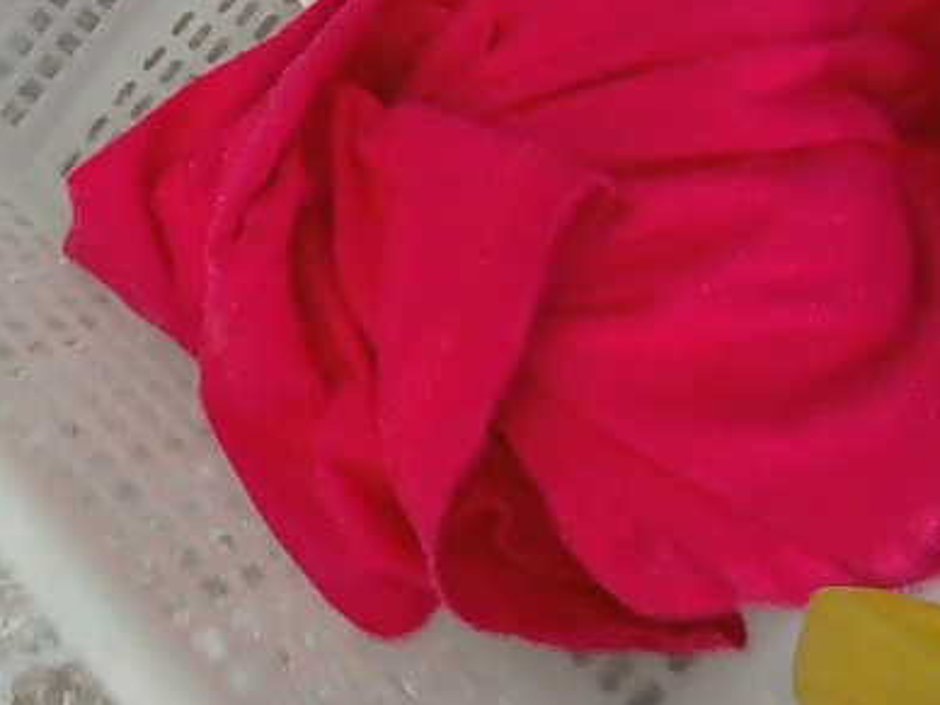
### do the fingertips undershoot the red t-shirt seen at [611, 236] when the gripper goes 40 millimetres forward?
Yep

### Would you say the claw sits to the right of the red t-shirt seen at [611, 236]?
Nope

